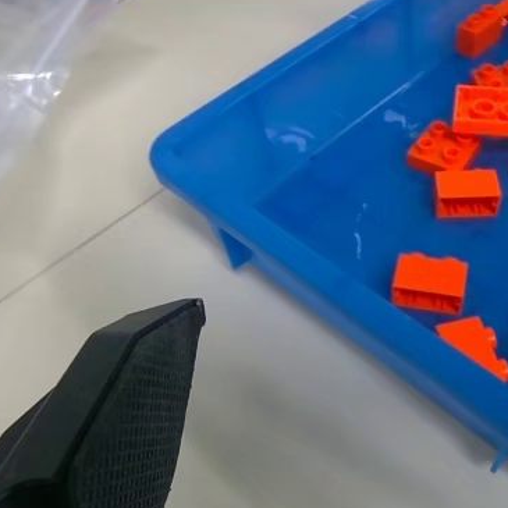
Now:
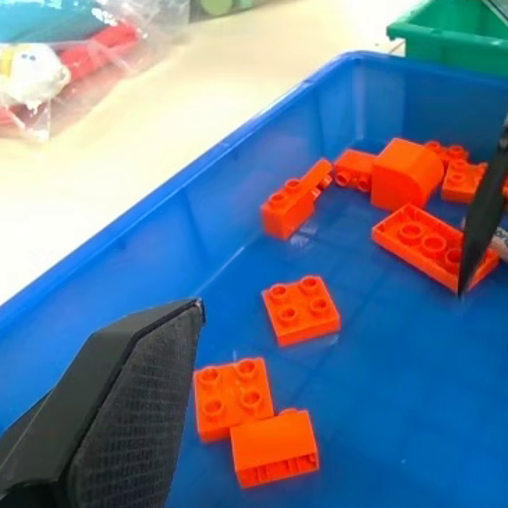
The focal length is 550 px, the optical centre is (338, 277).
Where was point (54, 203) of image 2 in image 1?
[270, 19]
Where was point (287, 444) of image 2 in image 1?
[477, 189]
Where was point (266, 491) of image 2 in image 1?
[455, 224]
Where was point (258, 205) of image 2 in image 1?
[455, 24]
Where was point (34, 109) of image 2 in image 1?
out of view
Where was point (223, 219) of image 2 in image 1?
[428, 30]
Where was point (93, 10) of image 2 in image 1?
out of view
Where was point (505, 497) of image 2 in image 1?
out of view
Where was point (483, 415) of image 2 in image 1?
out of view
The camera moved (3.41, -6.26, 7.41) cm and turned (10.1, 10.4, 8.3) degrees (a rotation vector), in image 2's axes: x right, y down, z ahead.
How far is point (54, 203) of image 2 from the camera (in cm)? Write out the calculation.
Match in image 1: (270, 19)
Lens distortion: small
With the camera's turn undone = (270, 19) rotated by (-10.1, -10.4, -8.3) degrees = (143, 140)
Parallax in x = 143 − 54 = 89 px
Pixels from centre = 143 − 338 = -195 px
Depth = (focal length × move right − pixels from centre × move ahead) ÷ parallax = (550 × 3.41 − (-195) × 7.41) ÷ 89 = (1875.5 − (-1444.95)) ÷ 89 = 3320.45 ÷ 89 = 37.3 cm
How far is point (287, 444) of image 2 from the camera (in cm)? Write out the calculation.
Match in image 1: (477, 189)
Lens distortion: small
With the camera's turn undone = (477, 189) rotated by (-10.1, -10.4, -8.3) degrees = (367, 276)
Parallax in y = 276 − 444 = -168 px
Pixels from centre = 276 − 277 = -1 px
Depth = (focal length × move down − pixels from centre × move ahead) ÷ parallax = (550 × (-6.26) − (-1) × 7.41) ÷ (-168) = (-3443 − (-7.41)) ÷ (-168) = -3435.59 ÷ (-168) = 20.4 cm
